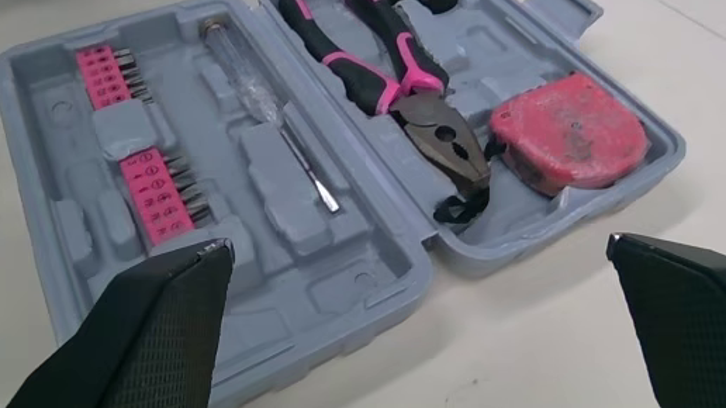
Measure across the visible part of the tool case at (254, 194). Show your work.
Actual size ≈ 24.9 cm
Edge pixels: (35, 255), (628, 93)
Apparent size = √((628 − 35)² + (255 − 93)²) = 615 px
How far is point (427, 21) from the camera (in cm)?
28.8
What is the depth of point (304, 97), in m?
0.24
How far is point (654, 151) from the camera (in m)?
0.23
